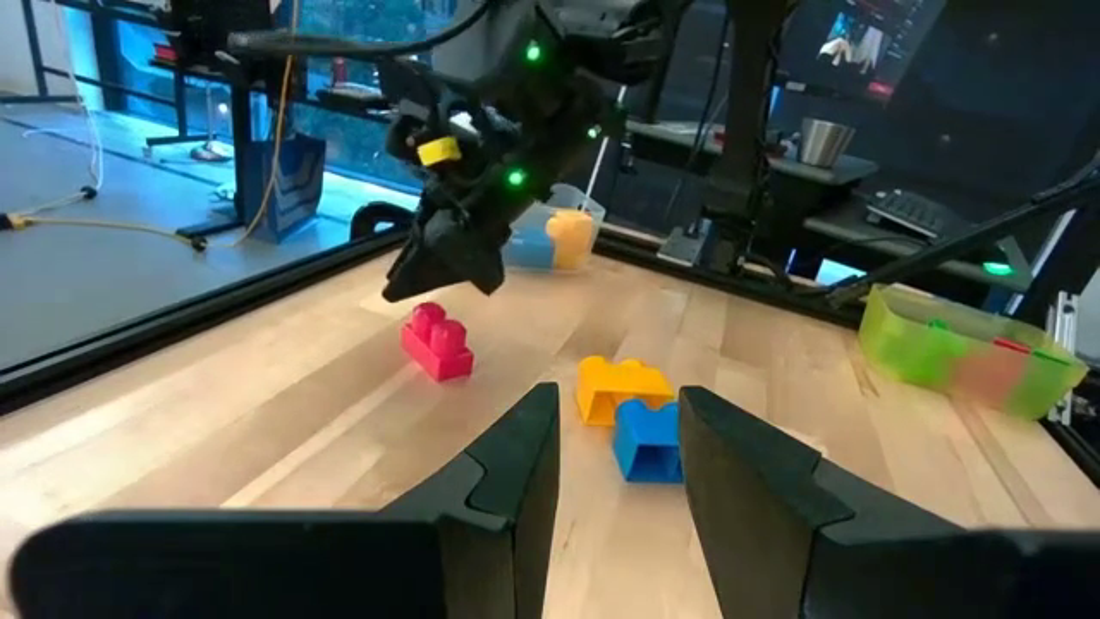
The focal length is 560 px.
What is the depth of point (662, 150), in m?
1.134
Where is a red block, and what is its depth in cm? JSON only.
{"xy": [435, 337], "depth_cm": 42.4}
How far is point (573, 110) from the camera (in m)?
0.374
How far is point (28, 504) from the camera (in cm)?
26.5
